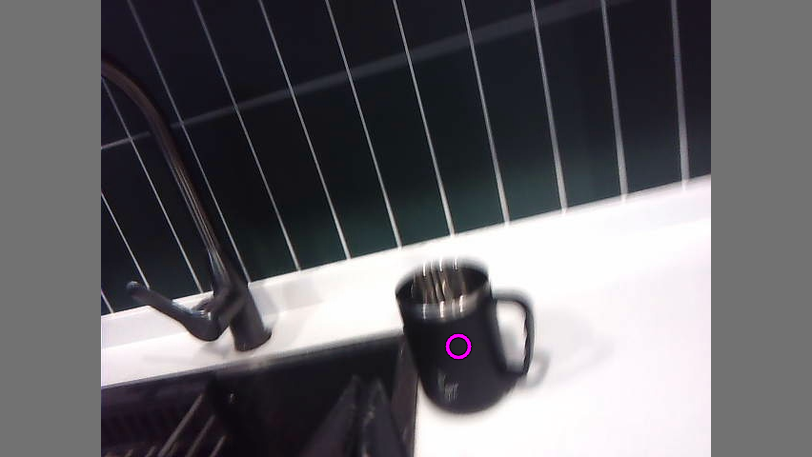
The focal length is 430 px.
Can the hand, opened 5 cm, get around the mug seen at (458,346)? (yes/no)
no
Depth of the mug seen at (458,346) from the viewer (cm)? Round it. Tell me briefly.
The mug seen at (458,346) is at a depth of 35 cm.
